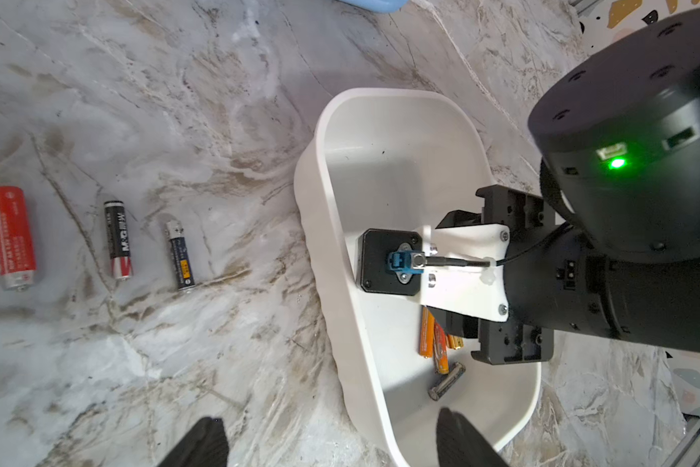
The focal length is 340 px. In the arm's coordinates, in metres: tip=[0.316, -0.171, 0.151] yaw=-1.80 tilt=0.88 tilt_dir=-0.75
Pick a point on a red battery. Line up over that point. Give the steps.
Red battery: at (7, 202)
Going straight down, the gripper lands at: (217, 379)
Gap right in the picture ≈ -0.111 m
Gap up in the picture ≈ 0.085 m
Picture right, in the arm's axes = (cos(yaw), sin(yaw)) = (cos(-1.80), sin(-1.80)) = (-0.227, -0.974)
Picture up, in the arm's axes = (-sin(yaw), cos(yaw)) = (0.974, -0.227)
Move = gap right * picture right + gap up * picture up = -0.111 * (-0.227, -0.974) + 0.085 * (0.974, -0.227) = (0.108, 0.089) m
Target = tip + move = (0.316, -0.171) + (0.108, 0.089) = (0.424, -0.082) m
Length of the move = sqrt(0.108^2 + 0.089^2) = 0.140 m
Lined up already (within 0.02 m)? 0.140 >= 0.02, so no
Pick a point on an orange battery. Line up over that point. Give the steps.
Orange battery: at (441, 359)
Going straight down, the gripper lands at: (217, 379)
Gap right in the picture ≈ 0.185 m
Gap up in the picture ≈ 0.005 m
Picture right, in the arm's axes = (cos(yaw), sin(yaw)) = (cos(-1.80), sin(-1.80)) = (-0.227, -0.974)
Picture up, in the arm's axes = (-sin(yaw), cos(yaw)) = (0.974, -0.227)
Move = gap right * picture right + gap up * picture up = 0.185 * (-0.227, -0.974) + 0.005 * (0.974, -0.227) = (-0.037, -0.181) m
Target = tip + move = (0.316, -0.171) + (-0.037, -0.181) = (0.279, -0.352) m
Length of the move = sqrt((-0.037)^2 + (-0.181)^2) = 0.185 m
Lined up already (within 0.02 m)? 0.185 >= 0.02, so no
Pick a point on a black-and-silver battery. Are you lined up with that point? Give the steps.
Black-and-silver battery: at (175, 233)
Going straight down, the gripper lands at: (217, 379)
Gap right in the picture ≈ -0.034 m
Gap up in the picture ≈ 0.080 m
Picture right, in the arm's axes = (cos(yaw), sin(yaw)) = (cos(-1.80), sin(-1.80)) = (-0.227, -0.974)
Picture up, in the arm's axes = (-sin(yaw), cos(yaw)) = (0.974, -0.227)
Move = gap right * picture right + gap up * picture up = -0.034 * (-0.227, -0.974) + 0.080 * (0.974, -0.227) = (0.086, 0.015) m
Target = tip + move = (0.316, -0.171) + (0.086, 0.015) = (0.402, -0.156) m
Length of the move = sqrt(0.086^2 + 0.015^2) = 0.087 m
Lined up (within 0.02 m)? 0.087 >= 0.02, so no
